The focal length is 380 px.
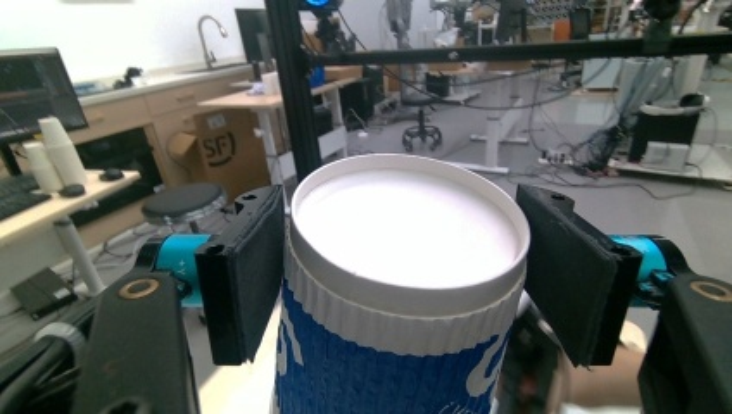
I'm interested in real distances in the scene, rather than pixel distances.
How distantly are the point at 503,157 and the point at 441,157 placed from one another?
0.483 metres

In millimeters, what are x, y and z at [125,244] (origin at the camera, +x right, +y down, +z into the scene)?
(-1482, 229, 2286)

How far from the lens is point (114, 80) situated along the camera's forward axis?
8.244 feet

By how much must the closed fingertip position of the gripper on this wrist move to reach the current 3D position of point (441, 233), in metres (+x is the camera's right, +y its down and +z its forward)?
(0.008, -0.001, -0.023)

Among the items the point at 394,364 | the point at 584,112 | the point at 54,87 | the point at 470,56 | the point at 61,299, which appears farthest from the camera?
the point at 584,112

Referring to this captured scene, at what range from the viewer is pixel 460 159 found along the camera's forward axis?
9.868 ft

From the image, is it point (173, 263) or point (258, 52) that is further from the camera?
point (258, 52)

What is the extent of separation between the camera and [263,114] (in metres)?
2.138

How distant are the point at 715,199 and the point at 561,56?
193.1 cm

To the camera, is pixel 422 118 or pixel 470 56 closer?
pixel 470 56

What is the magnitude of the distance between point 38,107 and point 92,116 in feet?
2.609

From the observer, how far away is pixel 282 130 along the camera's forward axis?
92.61 inches

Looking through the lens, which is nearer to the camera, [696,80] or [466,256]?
[466,256]

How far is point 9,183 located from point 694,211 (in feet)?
10.409

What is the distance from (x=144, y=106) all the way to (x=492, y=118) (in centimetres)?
232.2

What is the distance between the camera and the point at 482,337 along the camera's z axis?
3.11 inches

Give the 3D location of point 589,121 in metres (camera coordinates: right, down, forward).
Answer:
(2.026, -0.774, 3.378)

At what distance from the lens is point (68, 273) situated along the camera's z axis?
197.2 cm

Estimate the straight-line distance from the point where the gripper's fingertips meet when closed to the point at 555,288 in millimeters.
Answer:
45

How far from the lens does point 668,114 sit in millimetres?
2230

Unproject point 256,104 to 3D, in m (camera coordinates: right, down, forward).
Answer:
(-0.601, -0.561, 2.044)

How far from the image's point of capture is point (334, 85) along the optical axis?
245.5cm

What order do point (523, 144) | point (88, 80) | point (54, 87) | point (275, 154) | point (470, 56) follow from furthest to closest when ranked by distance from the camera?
point (523, 144) → point (88, 80) → point (275, 154) → point (54, 87) → point (470, 56)

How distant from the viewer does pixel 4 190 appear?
1355mm

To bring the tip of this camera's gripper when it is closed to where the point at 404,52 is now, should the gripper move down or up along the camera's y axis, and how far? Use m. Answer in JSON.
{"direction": "up", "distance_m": 0.451}

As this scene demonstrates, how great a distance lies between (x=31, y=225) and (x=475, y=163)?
8.531ft

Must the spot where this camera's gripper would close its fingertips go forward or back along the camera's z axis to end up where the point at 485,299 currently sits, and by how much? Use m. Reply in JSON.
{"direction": "back", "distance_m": 0.037}
